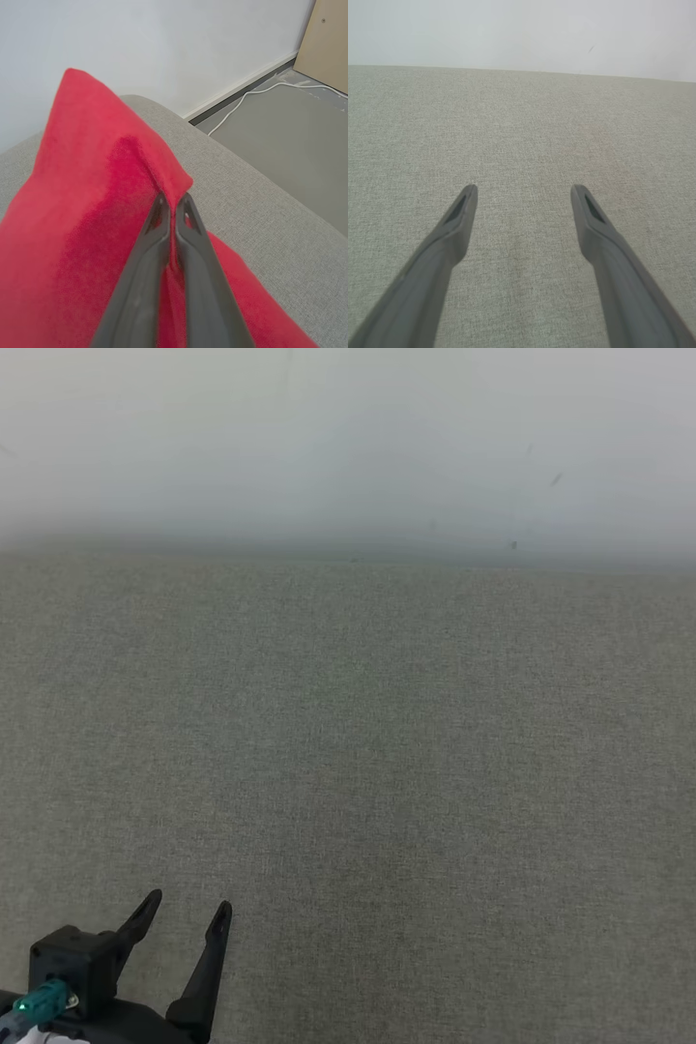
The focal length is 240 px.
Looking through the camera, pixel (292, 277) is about 22cm away.
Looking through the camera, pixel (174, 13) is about 54cm away.
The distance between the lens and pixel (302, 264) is 22cm.
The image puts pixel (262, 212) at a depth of 26cm.
